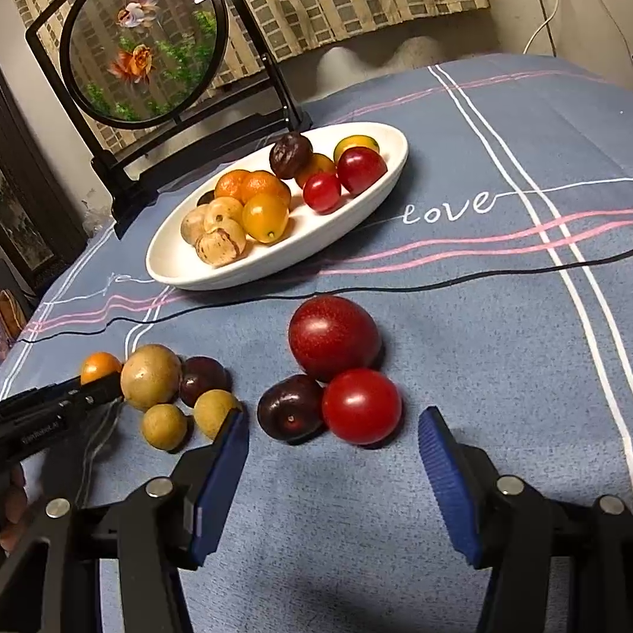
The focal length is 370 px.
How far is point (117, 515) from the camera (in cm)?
6.7
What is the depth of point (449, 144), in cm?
28.7
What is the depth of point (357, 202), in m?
0.218
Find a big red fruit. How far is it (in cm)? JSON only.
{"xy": [334, 336], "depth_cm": 15.2}
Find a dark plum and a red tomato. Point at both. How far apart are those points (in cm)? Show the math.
Dark plum: at (290, 408), depth ≈ 15.3 cm
Red tomato: at (361, 406), depth ≈ 13.5 cm
Offset in the image plane ≈ 3.0 cm
Depth offset = 15.3 - 13.5 = 1.8 cm
Total distance = √(offset in the image plane² + depth offset²) = √(3.0² + 1.8²) = 3.5 cm
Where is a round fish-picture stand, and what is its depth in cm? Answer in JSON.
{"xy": [145, 42], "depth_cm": 36.6}
